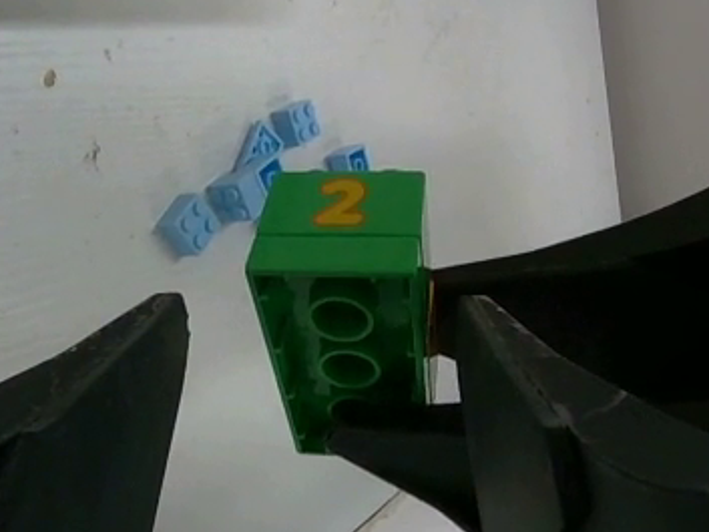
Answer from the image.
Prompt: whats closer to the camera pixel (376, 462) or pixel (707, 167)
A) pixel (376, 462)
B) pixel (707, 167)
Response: A)

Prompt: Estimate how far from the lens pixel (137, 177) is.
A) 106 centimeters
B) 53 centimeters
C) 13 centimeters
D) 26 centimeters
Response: D)

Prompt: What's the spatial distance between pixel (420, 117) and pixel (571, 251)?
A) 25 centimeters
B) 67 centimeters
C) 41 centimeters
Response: A)

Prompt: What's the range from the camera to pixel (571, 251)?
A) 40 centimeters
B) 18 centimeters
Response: B)

